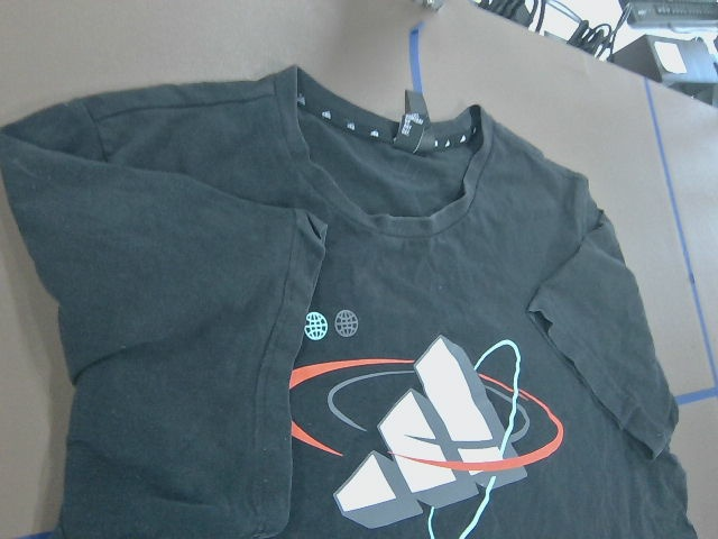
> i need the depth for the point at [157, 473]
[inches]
That's 10.0 inches.
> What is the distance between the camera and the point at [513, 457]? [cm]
It's roughly 39.9 centimetres from the lens.
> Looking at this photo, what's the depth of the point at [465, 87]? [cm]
Approximately 47.5 centimetres.
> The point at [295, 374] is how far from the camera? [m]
Around 0.319 metres.
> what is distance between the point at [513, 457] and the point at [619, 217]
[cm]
30.8 centimetres
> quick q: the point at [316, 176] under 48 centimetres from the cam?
Yep.
